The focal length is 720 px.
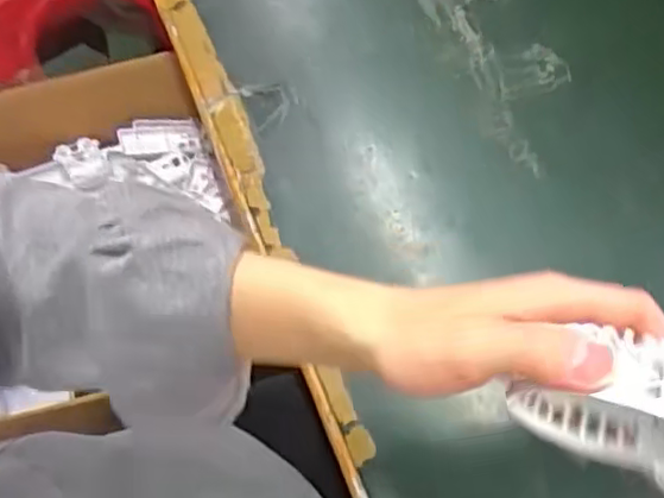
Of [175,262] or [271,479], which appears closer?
[175,262]

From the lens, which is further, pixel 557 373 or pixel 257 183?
pixel 257 183

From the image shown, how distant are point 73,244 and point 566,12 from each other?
16.89 inches

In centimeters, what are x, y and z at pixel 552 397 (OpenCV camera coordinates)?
(9.9, 6.7, 30.9)

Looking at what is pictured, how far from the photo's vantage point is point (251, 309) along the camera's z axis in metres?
0.33

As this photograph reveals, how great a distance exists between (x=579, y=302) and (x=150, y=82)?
729 millimetres

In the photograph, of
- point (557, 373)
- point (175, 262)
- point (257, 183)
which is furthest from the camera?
point (257, 183)

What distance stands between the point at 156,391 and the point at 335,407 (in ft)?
0.39

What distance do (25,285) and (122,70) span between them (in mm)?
580

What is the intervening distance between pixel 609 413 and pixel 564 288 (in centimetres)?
6.9

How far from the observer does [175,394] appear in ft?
1.20

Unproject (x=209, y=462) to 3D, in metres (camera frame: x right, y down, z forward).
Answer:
(-0.091, 0.166, 0.573)

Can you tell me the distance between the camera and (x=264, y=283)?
332 mm

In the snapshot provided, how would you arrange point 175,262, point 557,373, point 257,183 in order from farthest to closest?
point 257,183 → point 175,262 → point 557,373

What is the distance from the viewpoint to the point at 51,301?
367mm

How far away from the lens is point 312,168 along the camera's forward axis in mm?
548

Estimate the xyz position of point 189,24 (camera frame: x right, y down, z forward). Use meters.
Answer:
(-0.103, -0.171, 0.625)

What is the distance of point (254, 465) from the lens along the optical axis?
1.872ft

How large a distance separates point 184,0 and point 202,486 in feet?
1.25

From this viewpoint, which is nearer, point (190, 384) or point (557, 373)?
point (557, 373)

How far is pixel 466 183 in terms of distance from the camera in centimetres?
60.7

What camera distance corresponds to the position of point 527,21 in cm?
59.7

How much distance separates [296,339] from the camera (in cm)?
32.6
